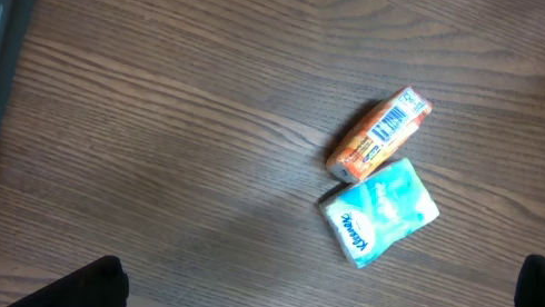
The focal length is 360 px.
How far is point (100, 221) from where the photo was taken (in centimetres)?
27.9

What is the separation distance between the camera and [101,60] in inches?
11.24

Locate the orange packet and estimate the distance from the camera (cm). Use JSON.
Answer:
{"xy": [379, 134], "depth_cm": 23.9}

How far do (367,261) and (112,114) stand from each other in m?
0.220

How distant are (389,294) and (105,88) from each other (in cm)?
27.4

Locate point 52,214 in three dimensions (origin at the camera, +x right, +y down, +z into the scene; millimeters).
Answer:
(-160, 44, 278)

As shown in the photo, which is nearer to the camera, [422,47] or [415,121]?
[415,121]

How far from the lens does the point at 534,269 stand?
80 mm

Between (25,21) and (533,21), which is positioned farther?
(533,21)

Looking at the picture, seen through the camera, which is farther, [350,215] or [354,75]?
[354,75]

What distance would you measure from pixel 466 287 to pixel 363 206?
123 millimetres

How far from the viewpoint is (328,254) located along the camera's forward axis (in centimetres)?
28.3

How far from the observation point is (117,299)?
0.097m

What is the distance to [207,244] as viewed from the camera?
0.920 ft

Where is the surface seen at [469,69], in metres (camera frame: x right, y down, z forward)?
(0.171, -0.073, 0.297)

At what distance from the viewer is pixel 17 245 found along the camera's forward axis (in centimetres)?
27.6

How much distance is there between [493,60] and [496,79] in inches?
0.67

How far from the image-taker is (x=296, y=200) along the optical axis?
285mm
